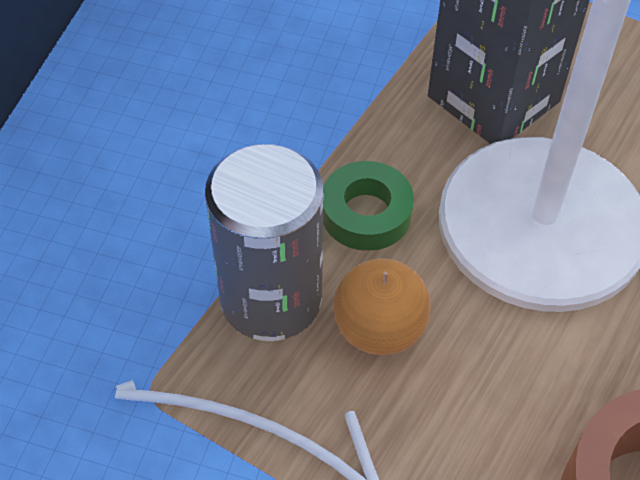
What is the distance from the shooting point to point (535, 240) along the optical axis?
0.677 meters

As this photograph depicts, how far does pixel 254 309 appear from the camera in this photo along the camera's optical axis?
2.012 ft

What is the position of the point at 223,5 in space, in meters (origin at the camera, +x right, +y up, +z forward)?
(-0.078, 0.190, 0.827)

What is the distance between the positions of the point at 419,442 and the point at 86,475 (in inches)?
7.76

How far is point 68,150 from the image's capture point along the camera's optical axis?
739 millimetres

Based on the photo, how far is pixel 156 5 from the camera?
0.826 metres

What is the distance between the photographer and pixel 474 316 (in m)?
0.659

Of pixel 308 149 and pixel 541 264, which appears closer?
pixel 541 264

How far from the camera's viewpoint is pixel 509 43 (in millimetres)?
662

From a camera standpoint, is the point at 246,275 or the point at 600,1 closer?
the point at 600,1

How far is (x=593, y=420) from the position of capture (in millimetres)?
566

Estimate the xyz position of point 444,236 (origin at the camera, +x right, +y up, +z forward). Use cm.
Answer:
(8.3, 0.2, 68.3)

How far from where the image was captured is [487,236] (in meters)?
0.679

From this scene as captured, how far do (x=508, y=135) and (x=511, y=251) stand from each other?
0.105m

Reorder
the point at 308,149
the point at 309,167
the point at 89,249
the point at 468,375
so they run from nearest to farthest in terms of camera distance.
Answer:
the point at 309,167 < the point at 468,375 < the point at 89,249 < the point at 308,149

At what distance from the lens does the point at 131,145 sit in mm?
742

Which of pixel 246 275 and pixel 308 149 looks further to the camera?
pixel 308 149

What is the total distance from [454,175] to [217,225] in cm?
21.3

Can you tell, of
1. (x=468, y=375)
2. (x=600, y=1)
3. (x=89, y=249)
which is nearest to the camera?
(x=600, y=1)

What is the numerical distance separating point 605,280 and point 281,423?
22.8 centimetres

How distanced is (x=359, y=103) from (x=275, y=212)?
0.235 meters

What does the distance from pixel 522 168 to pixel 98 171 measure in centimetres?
30.0

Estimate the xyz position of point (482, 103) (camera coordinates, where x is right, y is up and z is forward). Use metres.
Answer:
(0.115, 0.096, 0.721)
